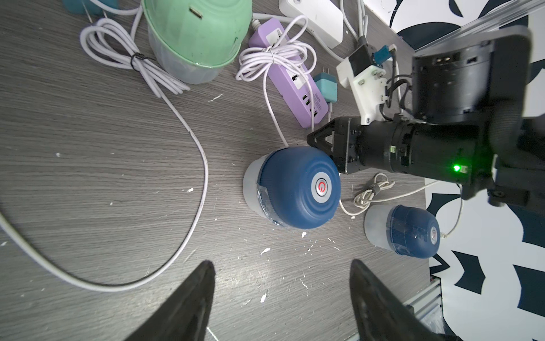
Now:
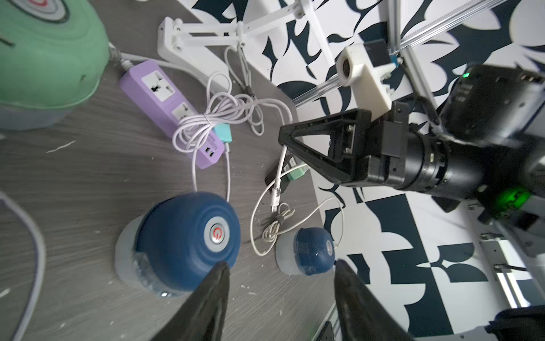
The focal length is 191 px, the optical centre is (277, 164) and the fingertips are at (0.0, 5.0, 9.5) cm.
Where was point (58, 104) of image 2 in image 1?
[218, 63]
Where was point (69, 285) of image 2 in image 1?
[218, 195]
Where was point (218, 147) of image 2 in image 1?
[321, 108]
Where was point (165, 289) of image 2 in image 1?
[276, 219]
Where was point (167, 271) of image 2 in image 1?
[280, 206]
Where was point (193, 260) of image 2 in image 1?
[301, 203]
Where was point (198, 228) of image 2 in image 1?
[307, 178]
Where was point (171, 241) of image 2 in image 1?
[286, 184]
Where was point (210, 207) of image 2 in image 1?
[318, 163]
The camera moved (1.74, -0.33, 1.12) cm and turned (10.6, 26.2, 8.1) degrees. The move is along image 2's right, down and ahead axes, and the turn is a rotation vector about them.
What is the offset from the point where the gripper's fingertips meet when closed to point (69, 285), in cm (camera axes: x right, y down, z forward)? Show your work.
Same point in image 1: (218, 195)
Lens distortion: small
Corrected for the turn = (218, 195) rotated by (-10.6, -26.2, -8.1) degrees = (99, 269)
Parallax in x = 99 - 69 = 30 px
Pixels from centre = 99 - 277 = -178 px
Depth = (focal length * move right - pixels from centre * move ahead) / parallax = (191 * 1.74 - (-178) * 1.12) / 30 = (332.34 - (-199.36)) / 30 = 531.7 / 30 = 17.7 cm
Right of the camera ≈ -19.4 cm
Down from the camera ≈ 10.5 cm
From the fingertips = (right, down, depth) - fingertips = (-19.4, 10.5, 17.7) - (0.0, 5.0, 9.5) = (-19.4, 5.5, 8.2) cm
Between the fingers? no
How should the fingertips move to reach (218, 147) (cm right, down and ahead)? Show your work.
Same point in image 1: (321, 108)
Lens distortion: small, but non-square pixels can throw off triangulation
Estimated depth ≈ 32.3 cm
Right of the camera ≈ -10.0 cm
Down from the camera ≈ -2.6 cm
From the fingertips = (right, down, depth) - fingertips = (-10.0, -2.6, 32.3) - (0.0, 5.0, 9.5) = (-10.0, -7.6, 22.8) cm
Between the fingers? no
